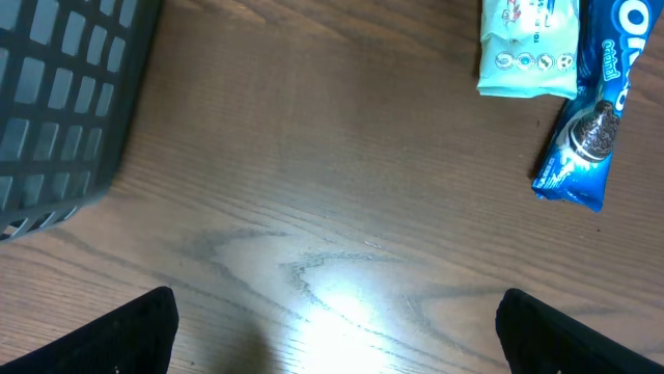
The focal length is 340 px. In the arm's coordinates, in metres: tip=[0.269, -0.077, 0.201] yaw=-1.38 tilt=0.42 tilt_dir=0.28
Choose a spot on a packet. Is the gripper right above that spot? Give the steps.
Packet: at (529, 39)
Where the gripper would land: (341, 216)
Offset right in the picture ≈ 0.145 m
Offset up in the picture ≈ 0.143 m
Picture right, in the arm's axes = (cos(yaw), sin(yaw)) = (cos(-1.38), sin(-1.38)) = (0.190, -0.982)
Picture up, in the arm's axes = (-sin(yaw), cos(yaw)) = (0.982, 0.190)
Move = offset right × picture right + offset up × picture up = 0.145 × (0.190, -0.982) + 0.143 × (0.982, 0.190) = (0.168, -0.115) m
Target = tip + move = (0.269, -0.077) + (0.168, -0.115) = (0.437, -0.192) m
Length of the move = √(0.168² + (-0.115)²) = 0.204 m
Lined up (within 0.02 m)? 0.204 ≥ 0.02, so no
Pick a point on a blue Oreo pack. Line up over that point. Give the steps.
Blue Oreo pack: at (618, 22)
Where the gripper would land: (341, 216)
Offset right in the picture ≈ 0.202 m
Offset up in the picture ≈ 0.150 m
Picture right, in the arm's axes = (cos(yaw), sin(yaw)) = (cos(-1.38), sin(-1.38)) = (0.190, -0.982)
Picture up, in the arm's axes = (-sin(yaw), cos(yaw)) = (0.982, 0.190)
Move = offset right × picture right + offset up × picture up = 0.202 × (0.190, -0.982) + 0.150 × (0.982, 0.190) = (0.186, -0.170) m
Target = tip + move = (0.269, -0.077) + (0.186, -0.170) = (0.455, -0.247) m
Length of the move = √(0.186² + (-0.170)²) = 0.252 m
Already lined up (within 0.02 m)? 0.252 ≥ 0.02, so no
